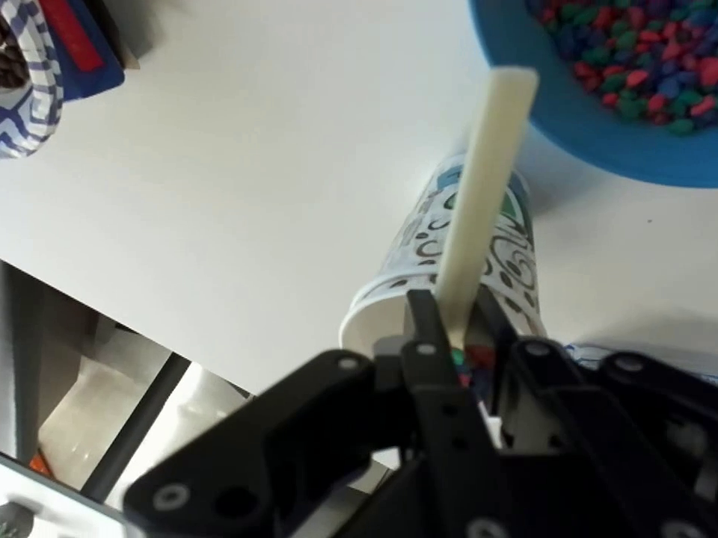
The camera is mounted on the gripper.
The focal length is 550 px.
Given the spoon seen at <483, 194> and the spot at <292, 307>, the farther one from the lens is the spot at <292, 307>.
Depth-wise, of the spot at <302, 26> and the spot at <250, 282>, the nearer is the spot at <302, 26>.
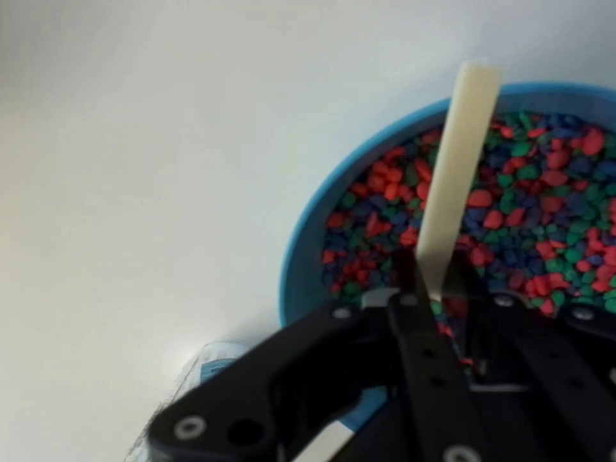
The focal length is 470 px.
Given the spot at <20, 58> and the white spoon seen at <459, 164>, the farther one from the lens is the spot at <20, 58>.
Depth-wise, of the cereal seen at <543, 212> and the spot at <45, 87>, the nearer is the cereal seen at <543, 212>.
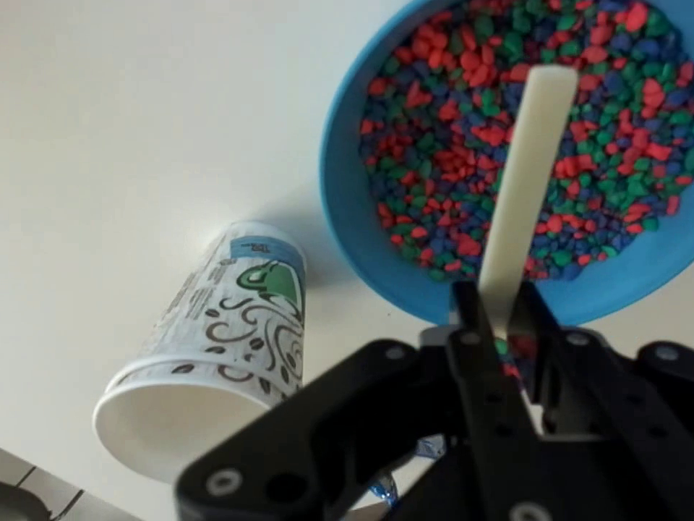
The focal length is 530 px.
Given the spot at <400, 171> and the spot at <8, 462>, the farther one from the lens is the spot at <8, 462>.
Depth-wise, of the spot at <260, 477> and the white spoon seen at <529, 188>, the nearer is the spot at <260, 477>.
